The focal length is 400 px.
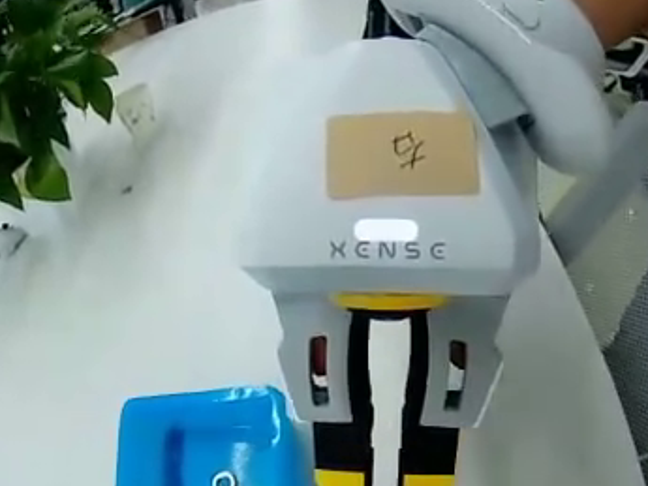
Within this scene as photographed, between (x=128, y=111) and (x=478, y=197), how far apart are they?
0.67m

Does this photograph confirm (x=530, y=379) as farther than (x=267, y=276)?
Yes

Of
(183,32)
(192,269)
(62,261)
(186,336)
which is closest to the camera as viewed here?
(186,336)

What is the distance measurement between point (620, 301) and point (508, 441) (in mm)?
194

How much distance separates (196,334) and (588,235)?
370 mm

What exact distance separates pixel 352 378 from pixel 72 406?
320 mm

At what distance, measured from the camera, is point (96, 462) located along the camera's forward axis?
0.26 m

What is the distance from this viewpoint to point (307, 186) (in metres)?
0.07

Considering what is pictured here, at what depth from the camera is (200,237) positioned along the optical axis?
413mm

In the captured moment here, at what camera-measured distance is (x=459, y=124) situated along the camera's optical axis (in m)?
0.06

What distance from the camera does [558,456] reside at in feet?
0.67

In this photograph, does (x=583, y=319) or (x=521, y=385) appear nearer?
(x=521, y=385)

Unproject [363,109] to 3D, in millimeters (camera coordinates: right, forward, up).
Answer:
(6, 68, 24)

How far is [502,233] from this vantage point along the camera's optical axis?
0.06 meters

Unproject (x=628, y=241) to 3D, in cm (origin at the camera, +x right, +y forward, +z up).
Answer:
(26.9, 28.2, 1.6)

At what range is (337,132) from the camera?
6.8cm

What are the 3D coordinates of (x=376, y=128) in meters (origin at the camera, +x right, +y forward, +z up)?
(0.009, 0.067, 0.020)

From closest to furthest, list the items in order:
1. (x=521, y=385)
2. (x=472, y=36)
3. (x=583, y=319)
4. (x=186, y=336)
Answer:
(x=472, y=36) → (x=521, y=385) → (x=583, y=319) → (x=186, y=336)

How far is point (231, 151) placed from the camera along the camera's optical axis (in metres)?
0.52

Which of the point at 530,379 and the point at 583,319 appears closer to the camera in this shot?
the point at 530,379

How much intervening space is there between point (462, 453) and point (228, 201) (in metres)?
0.35

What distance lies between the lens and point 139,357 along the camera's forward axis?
0.33 m

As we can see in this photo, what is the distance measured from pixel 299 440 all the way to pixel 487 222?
0.24 meters
